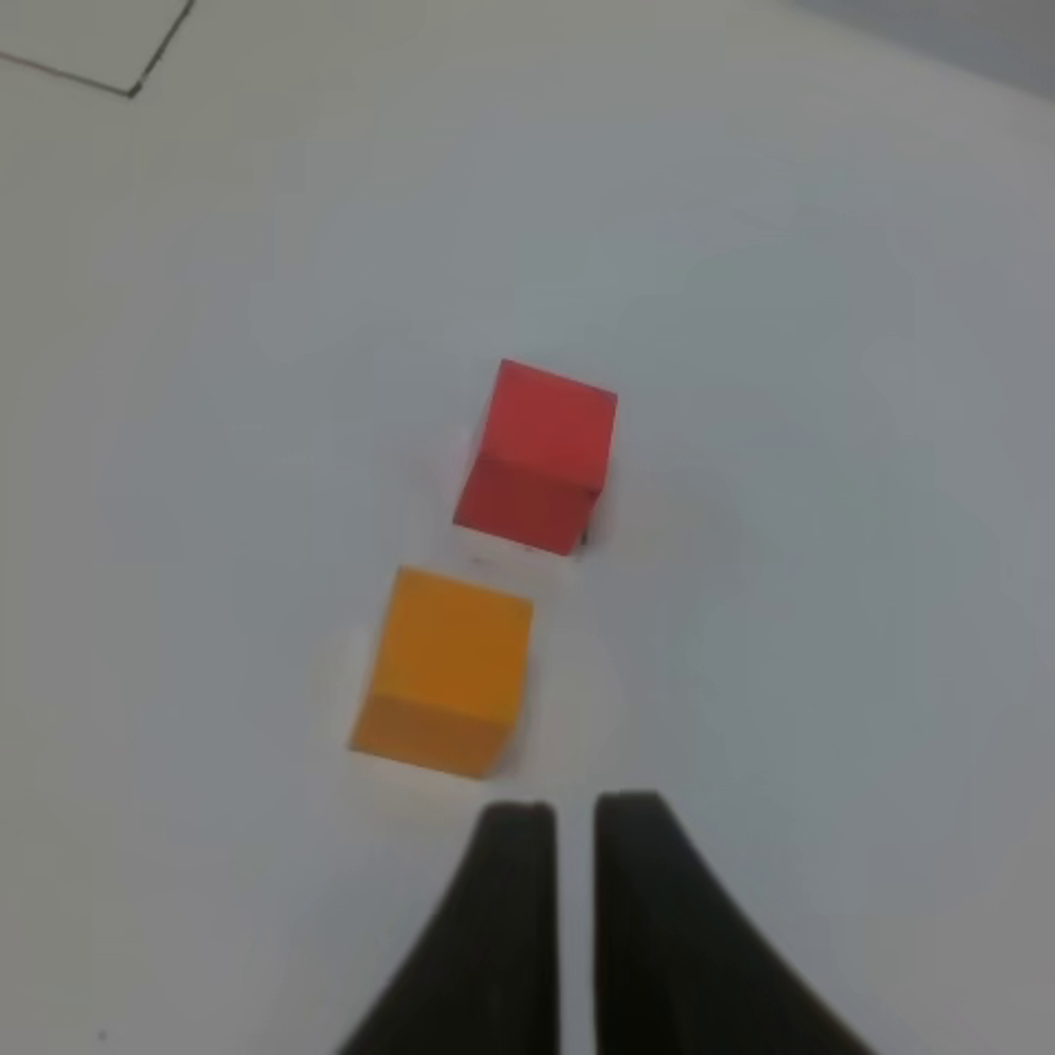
What does the small orange matte cube at (442, 702) measure across?
=> roughly 4.0 centimetres
Do you know how wide the red block at (537, 482) is?
=> Probably around 3.9 centimetres.
